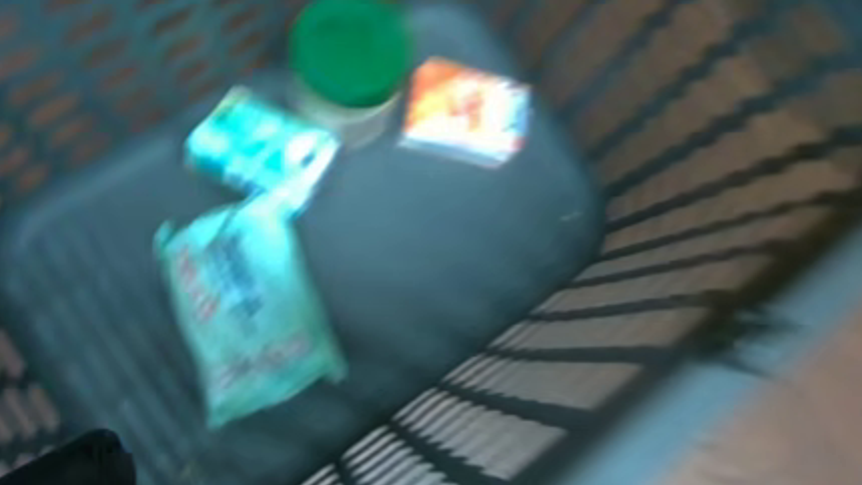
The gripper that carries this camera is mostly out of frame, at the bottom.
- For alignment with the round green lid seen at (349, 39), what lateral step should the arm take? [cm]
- 7.3 centimeters to the left
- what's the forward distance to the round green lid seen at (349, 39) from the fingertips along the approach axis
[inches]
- 12.1 inches
